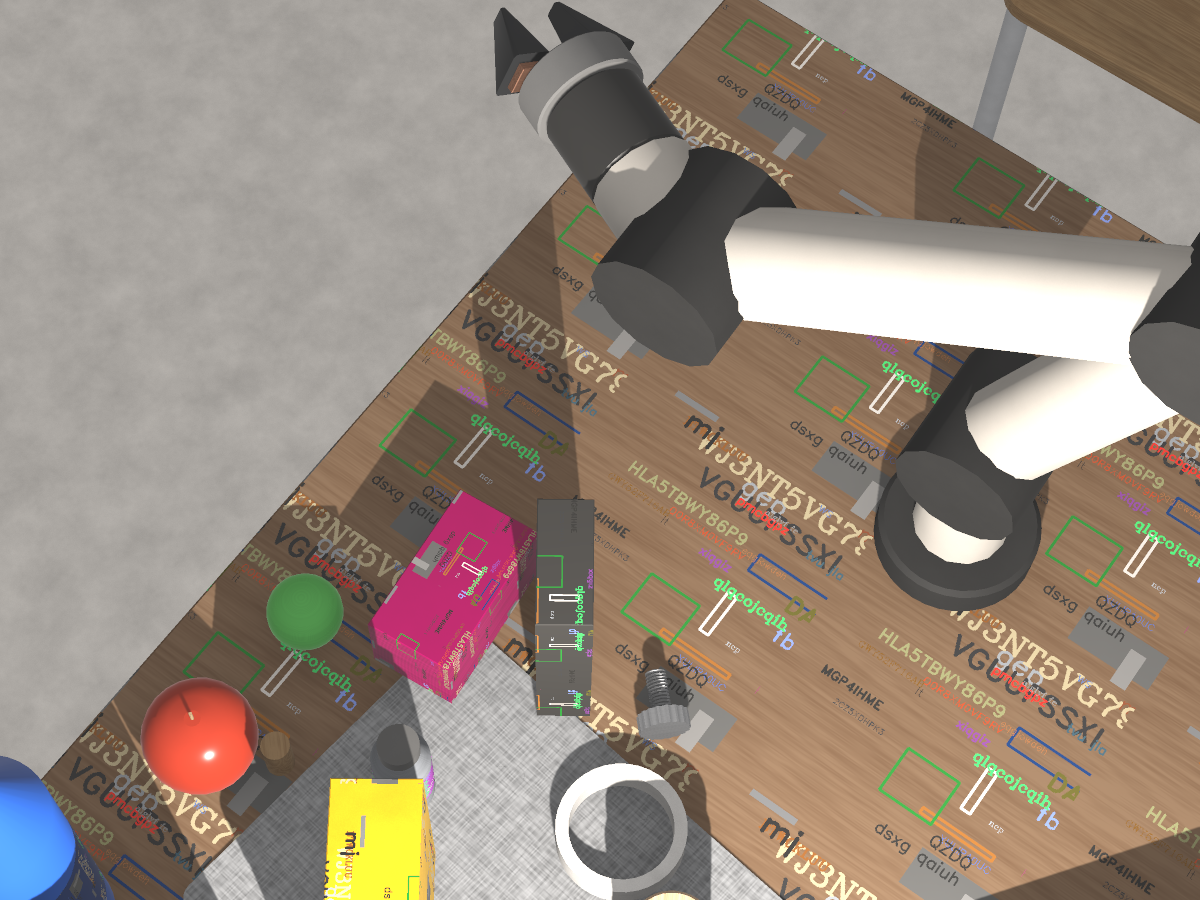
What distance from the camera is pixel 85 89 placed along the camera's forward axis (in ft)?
10.071

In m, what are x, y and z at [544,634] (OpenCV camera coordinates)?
(-0.037, 0.124, 1.573)

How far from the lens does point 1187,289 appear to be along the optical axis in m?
1.313

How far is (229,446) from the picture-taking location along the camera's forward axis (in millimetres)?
2849

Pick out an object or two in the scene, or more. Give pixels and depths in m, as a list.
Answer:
- box [564, 606]: 1.564 m
- bottle [403, 757]: 1.609 m

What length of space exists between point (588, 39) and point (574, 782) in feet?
1.747

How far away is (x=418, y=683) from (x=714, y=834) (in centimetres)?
24.5

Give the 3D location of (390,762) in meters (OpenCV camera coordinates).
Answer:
(-0.144, 0.215, 1.607)

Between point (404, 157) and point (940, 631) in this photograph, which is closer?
point (940, 631)

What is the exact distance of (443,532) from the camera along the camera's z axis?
1.708 metres

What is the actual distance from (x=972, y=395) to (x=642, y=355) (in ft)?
1.099

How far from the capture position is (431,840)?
1624 millimetres

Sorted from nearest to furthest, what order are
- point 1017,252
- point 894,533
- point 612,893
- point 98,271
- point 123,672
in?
1. point 1017,252
2. point 612,893
3. point 894,533
4. point 123,672
5. point 98,271

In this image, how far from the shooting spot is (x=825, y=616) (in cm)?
176.5

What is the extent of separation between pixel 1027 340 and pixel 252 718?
635 millimetres

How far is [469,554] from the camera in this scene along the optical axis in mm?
1701

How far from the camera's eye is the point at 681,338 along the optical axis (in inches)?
57.40

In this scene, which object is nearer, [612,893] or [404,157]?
[612,893]
